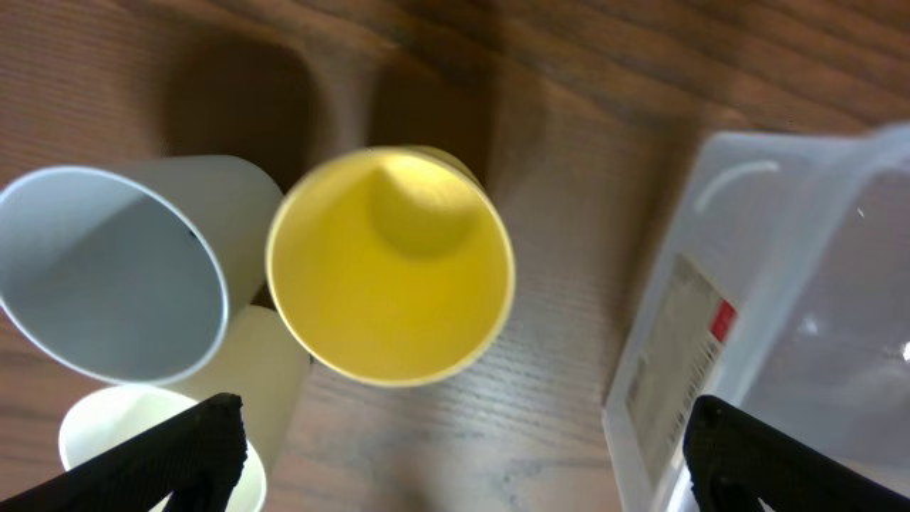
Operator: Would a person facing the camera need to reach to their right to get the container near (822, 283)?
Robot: no
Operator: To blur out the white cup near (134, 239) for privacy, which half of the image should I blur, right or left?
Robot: left
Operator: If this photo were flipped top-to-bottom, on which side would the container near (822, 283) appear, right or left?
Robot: right
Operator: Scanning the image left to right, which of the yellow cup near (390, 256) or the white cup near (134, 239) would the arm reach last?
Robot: the yellow cup
